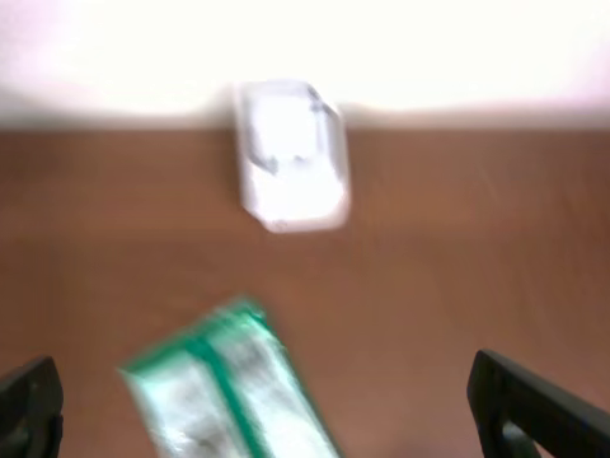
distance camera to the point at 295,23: 39.4 centimeters
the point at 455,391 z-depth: 42.5 centimeters
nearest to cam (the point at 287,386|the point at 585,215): the point at 287,386
